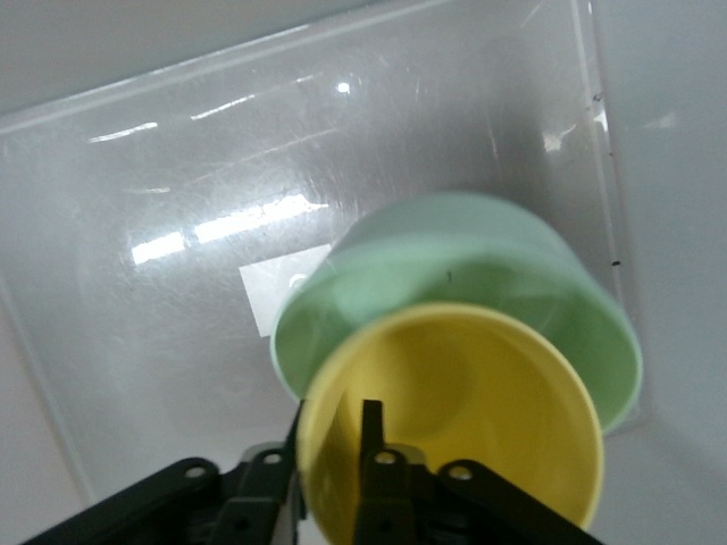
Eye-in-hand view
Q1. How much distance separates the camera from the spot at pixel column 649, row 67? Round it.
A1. 7 inches.

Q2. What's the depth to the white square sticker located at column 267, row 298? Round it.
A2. 8 inches.

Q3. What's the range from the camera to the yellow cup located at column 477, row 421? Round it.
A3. 7 inches.

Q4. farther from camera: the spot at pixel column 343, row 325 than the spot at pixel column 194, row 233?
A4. No.

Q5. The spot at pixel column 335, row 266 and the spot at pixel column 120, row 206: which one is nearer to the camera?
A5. The spot at pixel column 335, row 266.

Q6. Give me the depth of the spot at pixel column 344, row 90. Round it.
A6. 8 inches.

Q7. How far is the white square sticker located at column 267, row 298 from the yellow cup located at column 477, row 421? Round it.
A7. 4 inches.

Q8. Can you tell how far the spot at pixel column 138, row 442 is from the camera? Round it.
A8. 9 inches.

